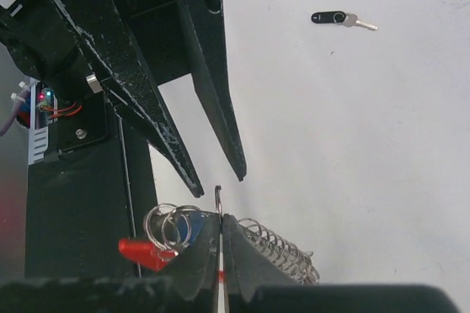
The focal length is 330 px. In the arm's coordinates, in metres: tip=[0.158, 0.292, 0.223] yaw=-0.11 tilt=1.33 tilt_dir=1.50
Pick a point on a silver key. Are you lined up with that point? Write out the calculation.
Silver key: pixel (351, 21)
Spot straight below the gripper: (249, 289)
Gap right in the image ≈ 0.157 m
Gap up in the image ≈ 0.362 m
Image right, in the arm's axes = (cos(yaw), sin(yaw)) = (cos(-0.11), sin(-0.11)) = (0.994, -0.110)
Image up, in the arm's axes = (-sin(yaw), cos(yaw)) = (0.110, 0.994)
Move = gap right × image right + gap up × image up = 0.157 × (0.994, -0.110) + 0.362 × (0.110, 0.994) = (0.196, 0.343) m
New position = tip + move = (0.158, 0.292) + (0.196, 0.343) = (0.354, 0.635) m
Distance to move = √(0.196² + 0.343²) = 0.395 m
Lined up (within 0.02 m)? 0.395 ≥ 0.02, so no
